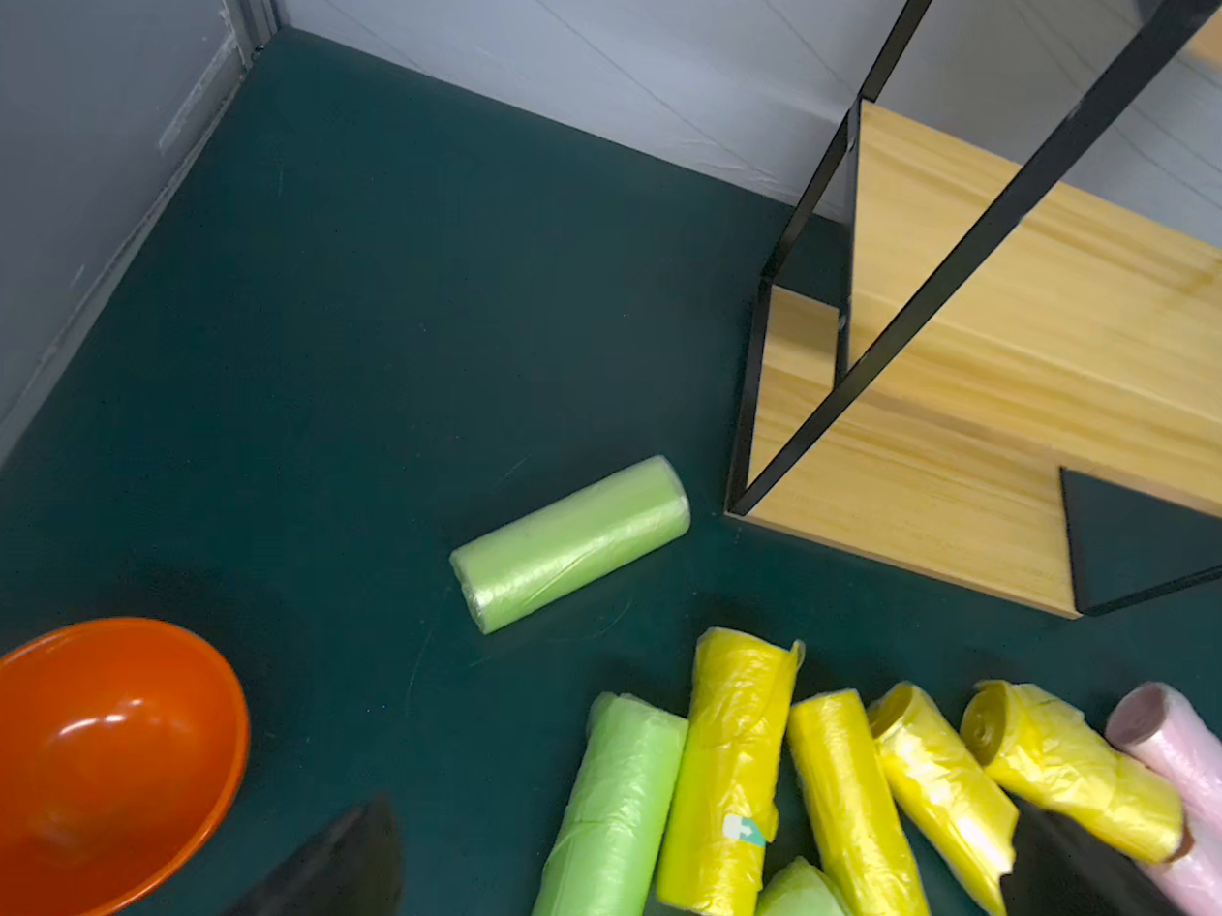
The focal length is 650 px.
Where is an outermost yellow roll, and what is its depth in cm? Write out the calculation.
Location: (868, 863)
Endpoints: (822, 860), (904, 838)
Size in the image = sqrt((904 - 822)^2 + (860 - 838)^2) = 85 px
Actual size ≈ 4.5 cm
Depth = focal length * actual size / size in the image = 650 * 4.5 / 85 = 34.4 cm
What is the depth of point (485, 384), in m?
0.441
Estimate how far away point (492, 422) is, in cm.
43.2
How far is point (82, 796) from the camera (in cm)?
28.7
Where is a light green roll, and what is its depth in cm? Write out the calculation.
Location: (596, 874)
Endpoints: (549, 855), (649, 882)
Size in the image = sqrt((649 - 549)^2 + (882 - 855)^2) = 104 px
Actual size ≈ 5.0 cm
Depth = focal length * actual size / size in the image = 650 * 5.0 / 104 = 31.2 cm
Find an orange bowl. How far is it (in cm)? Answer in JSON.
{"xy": [74, 778], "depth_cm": 28.7}
